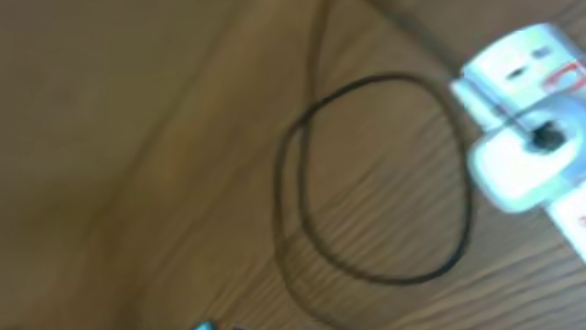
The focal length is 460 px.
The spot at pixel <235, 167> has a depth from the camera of 522 mm.
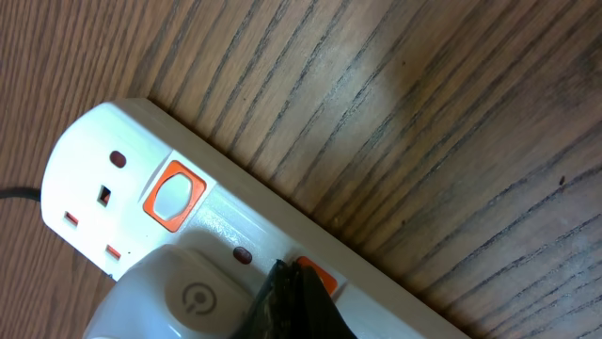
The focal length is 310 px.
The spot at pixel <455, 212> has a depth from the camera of 101 mm.
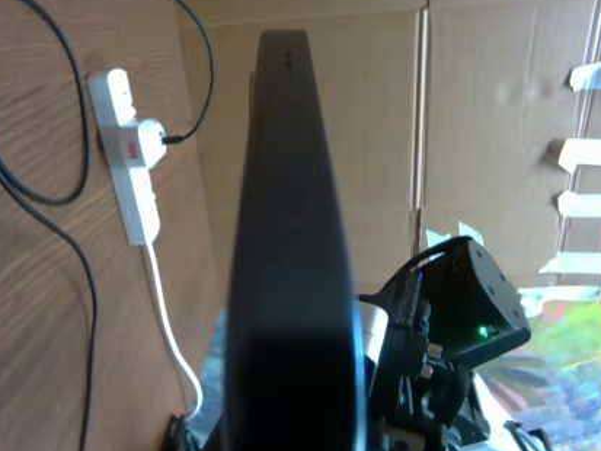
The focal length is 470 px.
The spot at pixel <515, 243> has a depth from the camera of 1027 mm.
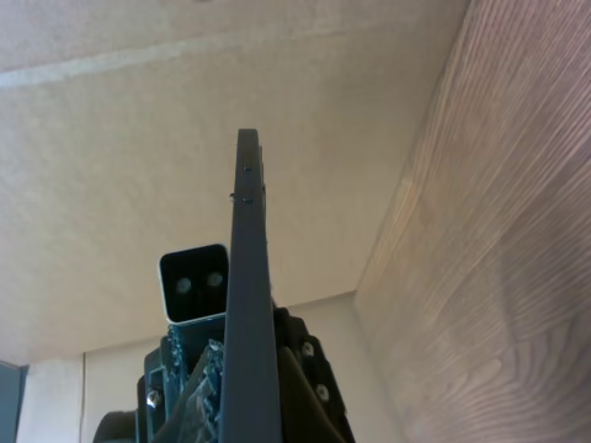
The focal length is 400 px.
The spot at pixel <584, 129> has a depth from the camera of 294 mm.
